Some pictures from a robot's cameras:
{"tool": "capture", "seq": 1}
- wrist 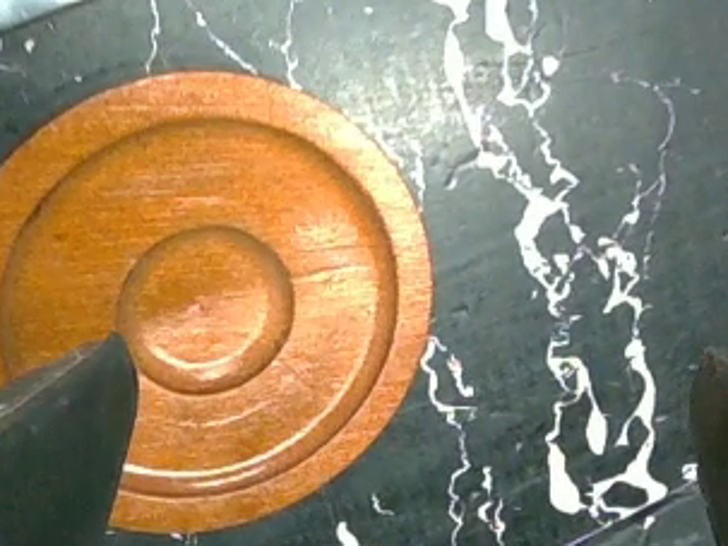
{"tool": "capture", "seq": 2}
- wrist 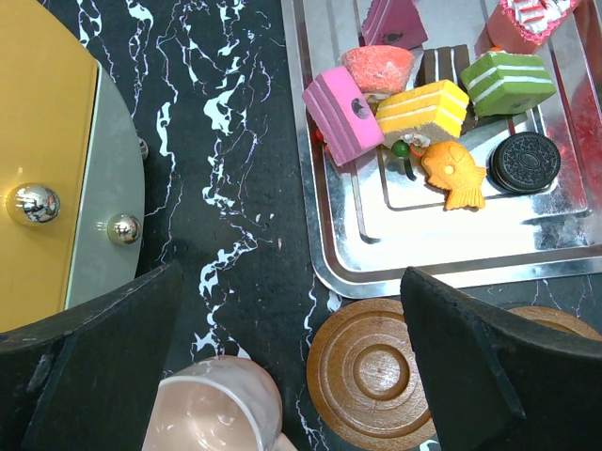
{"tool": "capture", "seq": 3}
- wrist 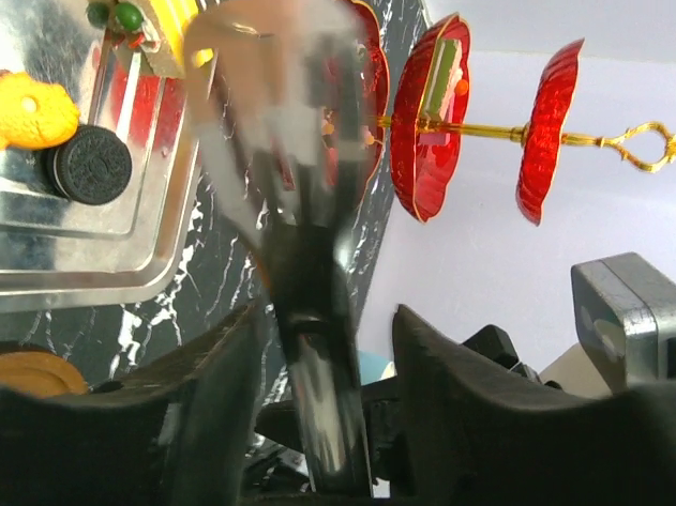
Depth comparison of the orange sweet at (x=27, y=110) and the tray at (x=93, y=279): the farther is the tray.
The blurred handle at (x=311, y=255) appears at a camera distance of 11.2 cm.
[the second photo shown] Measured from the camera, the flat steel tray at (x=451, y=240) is 28.6 cm away.
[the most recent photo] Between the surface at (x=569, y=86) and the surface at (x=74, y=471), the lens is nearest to the surface at (x=74, y=471).
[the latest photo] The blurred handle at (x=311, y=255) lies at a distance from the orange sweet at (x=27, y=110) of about 17.8 cm.
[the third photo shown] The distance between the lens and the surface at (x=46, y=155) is 22.3 cm.
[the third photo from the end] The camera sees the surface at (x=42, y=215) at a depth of 19.9 cm.
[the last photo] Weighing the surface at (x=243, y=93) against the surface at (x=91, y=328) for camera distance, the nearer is the surface at (x=243, y=93).
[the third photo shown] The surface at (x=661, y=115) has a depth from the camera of 69.5 cm.
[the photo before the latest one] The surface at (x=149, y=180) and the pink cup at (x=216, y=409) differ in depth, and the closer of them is the pink cup at (x=216, y=409).
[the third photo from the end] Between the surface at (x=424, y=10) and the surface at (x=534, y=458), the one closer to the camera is the surface at (x=424, y=10).
